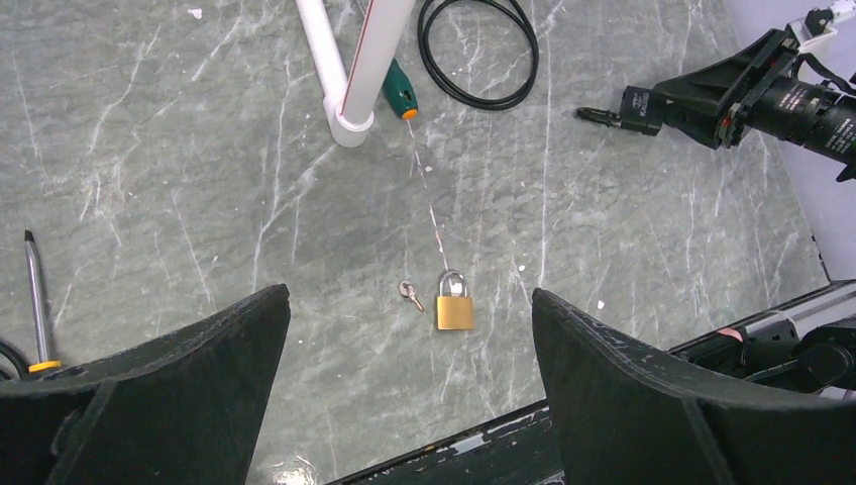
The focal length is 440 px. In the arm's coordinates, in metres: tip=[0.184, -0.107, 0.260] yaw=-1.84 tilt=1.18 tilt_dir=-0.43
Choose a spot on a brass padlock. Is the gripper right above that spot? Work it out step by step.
Brass padlock: pixel (455, 312)
Spot straight below the gripper: (315, 335)
Gap right in the image: about 0.126 m
Gap up in the image: about 0.023 m
Image right, in the arm's axes = (cos(yaw), sin(yaw)) = (cos(-1.84), sin(-1.84)) = (-0.266, -0.964)
Image up, in the arm's axes = (-sin(yaw), cos(yaw)) = (0.964, -0.266)
Move = gap right * image right + gap up * image up = 0.126 * (-0.266, -0.964) + 0.023 * (0.964, -0.266) = (-0.011, -0.128) m
Target = tip + move = (0.184, -0.107) + (-0.011, -0.128) = (0.173, -0.235) m
Length of the move = sqrt((-0.011)^2 + (-0.128)^2) = 0.128 m
Lined up (within 0.02 m)? 0.128 >= 0.02, so no
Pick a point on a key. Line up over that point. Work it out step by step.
Key: pixel (405, 287)
Spot straight below the gripper: (315, 335)
Gap right in the image: about 0.079 m
Gap up in the image: about 0.047 m
Image right, in the arm's axes = (cos(yaw), sin(yaw)) = (cos(-1.84), sin(-1.84)) = (-0.266, -0.964)
Image up, in the arm's axes = (-sin(yaw), cos(yaw)) = (0.964, -0.266)
Move = gap right * image right + gap up * image up = 0.079 * (-0.266, -0.964) + 0.047 * (0.964, -0.266) = (0.024, -0.089) m
Target = tip + move = (0.184, -0.107) + (0.024, -0.089) = (0.208, -0.196) m
Length of the move = sqrt(0.024^2 + (-0.089)^2) = 0.092 m
Lined up before the move (within 0.02 m)? 0.092 >= 0.02, so no
